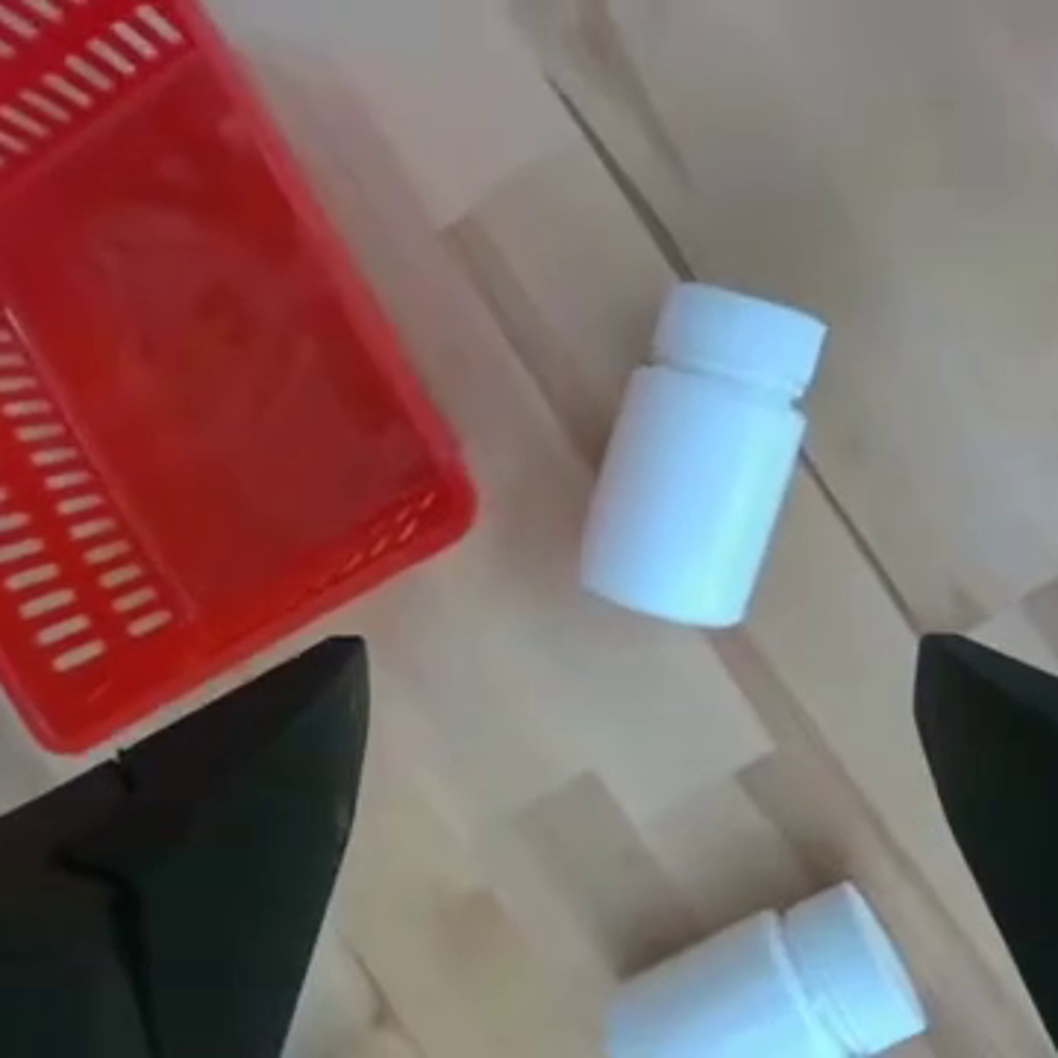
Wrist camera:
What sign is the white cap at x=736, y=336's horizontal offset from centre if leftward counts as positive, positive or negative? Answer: negative
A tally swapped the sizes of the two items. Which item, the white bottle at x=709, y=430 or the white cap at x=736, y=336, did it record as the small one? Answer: the white bottle
